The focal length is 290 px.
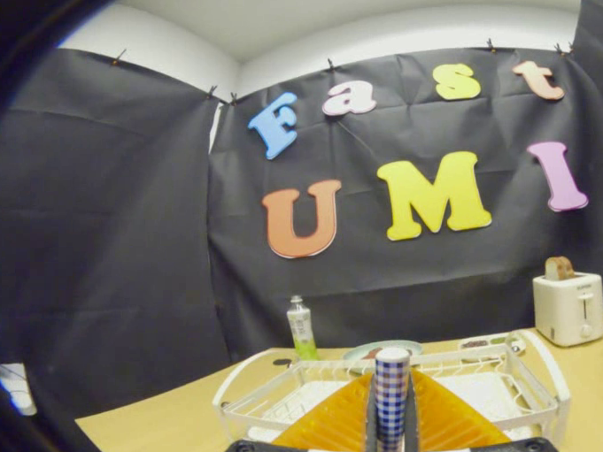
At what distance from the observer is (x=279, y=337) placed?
3.214 ft

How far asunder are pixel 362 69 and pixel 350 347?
4.415ft

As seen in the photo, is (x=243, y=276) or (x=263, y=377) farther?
(x=243, y=276)

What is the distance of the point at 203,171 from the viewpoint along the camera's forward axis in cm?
127.4

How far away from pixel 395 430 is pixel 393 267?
82.7 centimetres

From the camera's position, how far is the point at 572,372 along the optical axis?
23.6cm

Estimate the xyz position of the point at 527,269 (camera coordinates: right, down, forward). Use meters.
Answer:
(0.677, 0.137, 0.660)

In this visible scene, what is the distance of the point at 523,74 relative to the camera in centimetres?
78.7

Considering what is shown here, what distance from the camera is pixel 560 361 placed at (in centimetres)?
29.3

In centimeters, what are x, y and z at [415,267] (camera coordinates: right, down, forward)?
(35.3, 14.7, 83.0)

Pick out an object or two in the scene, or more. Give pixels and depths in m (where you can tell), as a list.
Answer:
- green bottle (300,327): 0.647 m
- white toaster (569,307): 0.361 m
- white wire dish rack (527,379)
- plate (413,348)

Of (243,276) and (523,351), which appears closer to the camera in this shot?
(523,351)

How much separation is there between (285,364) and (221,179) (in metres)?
0.917

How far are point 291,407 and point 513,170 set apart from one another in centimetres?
100.8

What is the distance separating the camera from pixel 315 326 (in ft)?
3.018

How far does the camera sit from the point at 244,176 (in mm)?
1225

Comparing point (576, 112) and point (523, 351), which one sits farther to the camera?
point (576, 112)

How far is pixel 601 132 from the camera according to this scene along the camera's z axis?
57.3 centimetres
